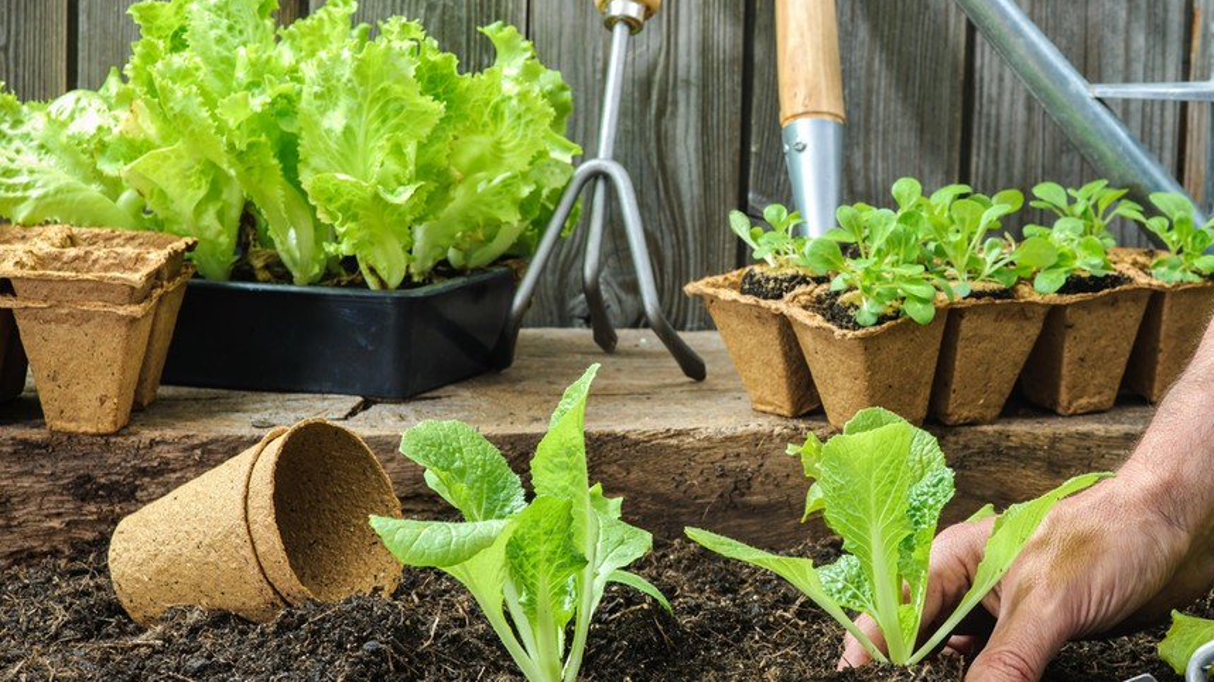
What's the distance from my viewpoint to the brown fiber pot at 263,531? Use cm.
approximately 99.3 centimeters

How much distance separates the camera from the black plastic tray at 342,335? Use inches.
approximately 46.7 inches

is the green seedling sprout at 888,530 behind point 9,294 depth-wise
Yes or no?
no

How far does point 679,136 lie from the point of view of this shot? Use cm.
approximately 146.2 centimeters

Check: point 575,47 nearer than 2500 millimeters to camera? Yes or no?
yes

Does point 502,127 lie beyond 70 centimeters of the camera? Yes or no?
yes

